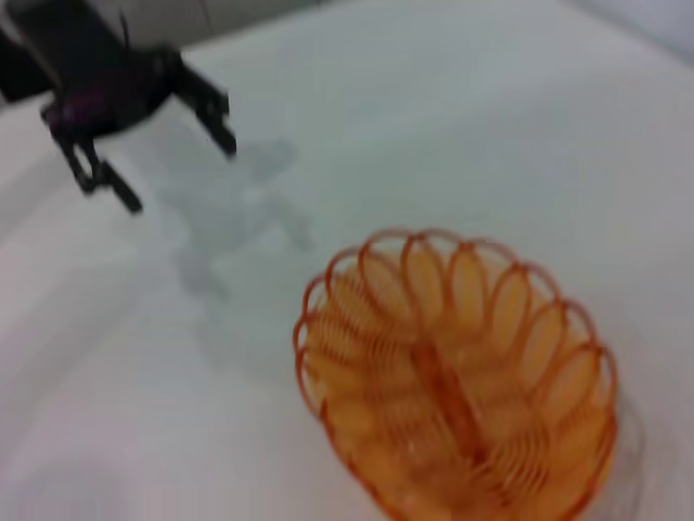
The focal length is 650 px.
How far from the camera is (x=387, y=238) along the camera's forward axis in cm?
47.2

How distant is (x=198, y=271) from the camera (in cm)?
47.9

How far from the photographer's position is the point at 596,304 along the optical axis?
39.9cm

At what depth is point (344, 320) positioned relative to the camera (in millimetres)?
369

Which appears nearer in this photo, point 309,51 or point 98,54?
point 98,54

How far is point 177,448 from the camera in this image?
14.31 inches

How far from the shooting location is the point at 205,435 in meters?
0.368

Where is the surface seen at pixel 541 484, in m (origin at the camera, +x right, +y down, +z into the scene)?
(0.084, 0.100, 0.297)

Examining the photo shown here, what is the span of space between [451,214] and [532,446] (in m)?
0.214

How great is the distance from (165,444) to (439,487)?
0.157 metres

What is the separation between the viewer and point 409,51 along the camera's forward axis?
0.708 metres

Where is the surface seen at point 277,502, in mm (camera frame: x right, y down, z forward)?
(-39, 120, 330)

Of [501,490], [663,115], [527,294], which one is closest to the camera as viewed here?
[501,490]

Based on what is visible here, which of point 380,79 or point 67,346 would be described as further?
point 380,79

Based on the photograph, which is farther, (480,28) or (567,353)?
(480,28)

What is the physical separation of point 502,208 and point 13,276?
0.374m

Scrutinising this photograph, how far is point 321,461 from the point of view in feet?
1.129

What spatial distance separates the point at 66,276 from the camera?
0.498m

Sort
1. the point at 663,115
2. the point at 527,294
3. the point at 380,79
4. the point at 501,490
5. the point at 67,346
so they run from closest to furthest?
the point at 501,490, the point at 527,294, the point at 67,346, the point at 663,115, the point at 380,79

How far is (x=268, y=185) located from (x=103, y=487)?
0.279 m

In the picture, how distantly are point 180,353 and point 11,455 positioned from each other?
0.355 ft

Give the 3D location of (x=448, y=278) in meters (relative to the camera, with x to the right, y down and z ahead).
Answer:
(0.055, 0.009, 0.381)

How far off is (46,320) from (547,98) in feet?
1.483
